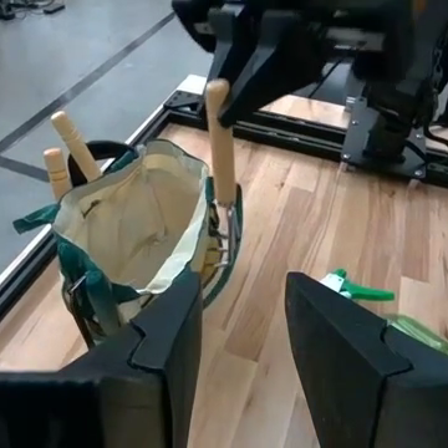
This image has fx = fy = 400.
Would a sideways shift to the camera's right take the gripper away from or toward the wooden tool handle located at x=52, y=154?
away from
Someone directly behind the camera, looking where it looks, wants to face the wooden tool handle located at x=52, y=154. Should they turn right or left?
left
